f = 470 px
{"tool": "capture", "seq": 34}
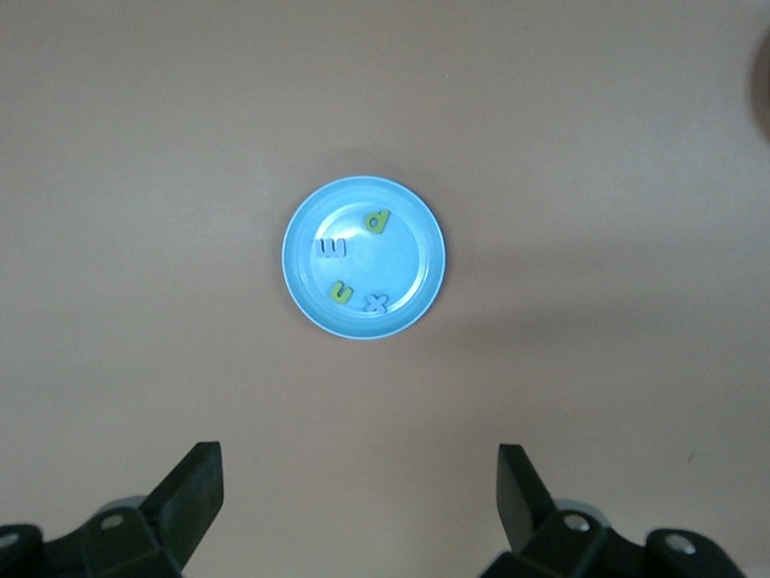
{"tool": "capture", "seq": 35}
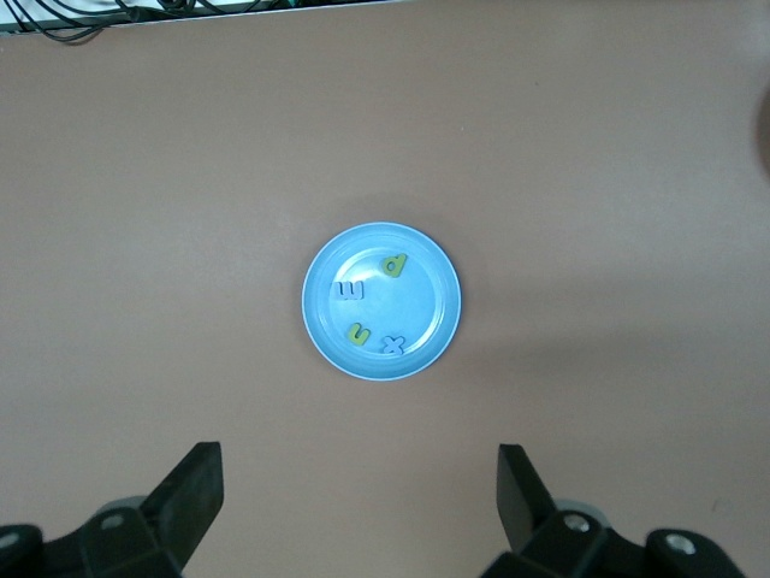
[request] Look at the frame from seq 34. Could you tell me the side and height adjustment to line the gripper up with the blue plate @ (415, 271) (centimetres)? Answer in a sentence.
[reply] Shift it 4.3 centimeters to the right and 5.3 centimeters up.
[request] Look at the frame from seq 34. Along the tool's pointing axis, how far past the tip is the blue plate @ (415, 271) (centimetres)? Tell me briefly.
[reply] 43.4 centimeters from the fingertips.
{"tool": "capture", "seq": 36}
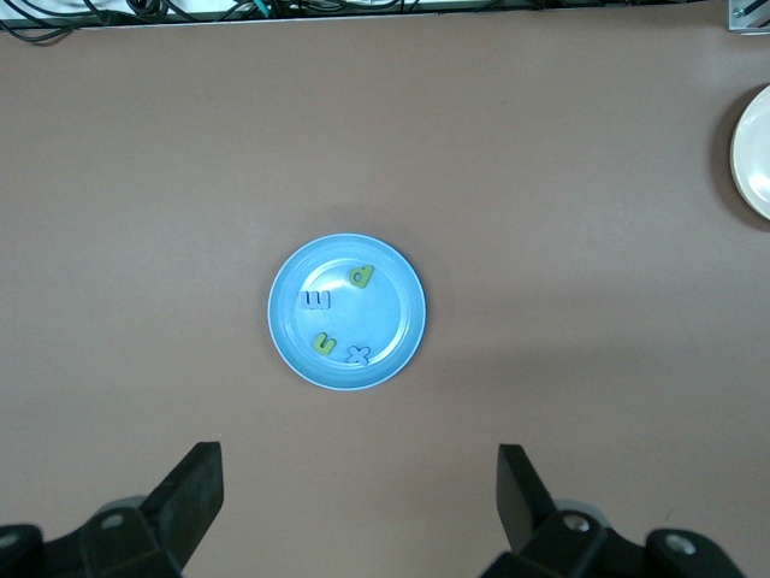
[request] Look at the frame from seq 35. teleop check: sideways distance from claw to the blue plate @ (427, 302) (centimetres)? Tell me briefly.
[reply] Approximately 6.0 centimeters to the right.
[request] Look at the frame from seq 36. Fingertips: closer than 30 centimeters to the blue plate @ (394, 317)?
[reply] Nope
